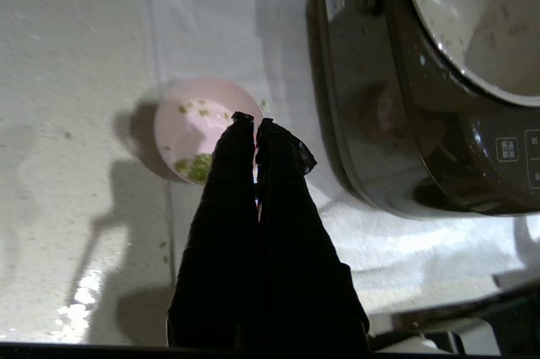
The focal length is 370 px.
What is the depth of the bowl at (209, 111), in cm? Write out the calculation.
Real span ≈ 11.4 cm
Edge pixels: (164, 159), (235, 85)
Span in the image = √((235 − 164)² + (159 − 85)²) = 103 px
Distance = focal length × real span / span in the image = 370 × 11.4 / 103 = 41.0 cm
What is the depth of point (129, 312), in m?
0.374
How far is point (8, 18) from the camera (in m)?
0.393
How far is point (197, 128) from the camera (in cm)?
42.9
